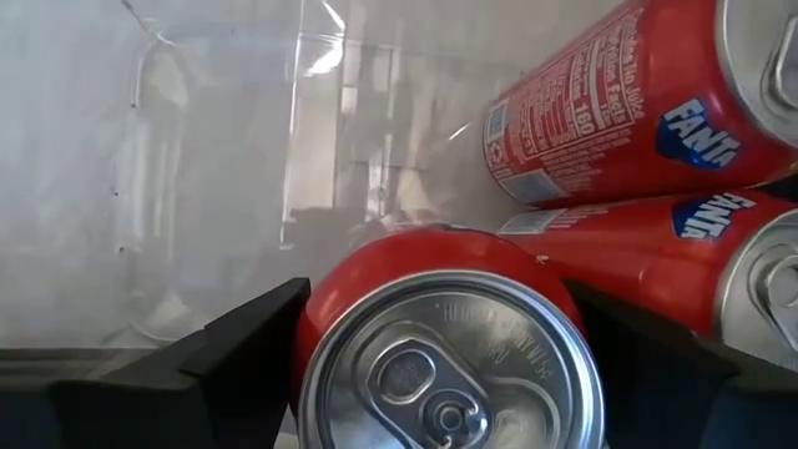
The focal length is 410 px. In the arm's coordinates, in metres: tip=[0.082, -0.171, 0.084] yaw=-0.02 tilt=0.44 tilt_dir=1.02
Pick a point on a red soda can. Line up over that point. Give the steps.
Red soda can: at (444, 363)
Spot straight below the gripper: (439, 298)
Offset right in the image: about -0.011 m
Offset up in the image: about -0.006 m
Image right, in the arm's axes = (cos(yaw), sin(yaw)) = (cos(-0.02), sin(-0.02)) = (1.000, -0.020)
Image up, in the arm's axes = (-sin(yaw), cos(yaw)) = (0.020, 1.000)
Move = offset right * image right + offset up * image up = -0.011 * (1.000, -0.020) + (-0.006) * (0.020, 1.000) = (-0.011, -0.006) m
Goal = tip + move = (0.082, -0.171) + (-0.011, -0.006) = (0.071, -0.177) m
Length of the move = sqrt((-0.011)^2 + (-0.006)^2) = 0.013 m
Lined up to begin with (within 0.02 m)? 0.013 < 0.02, so yes
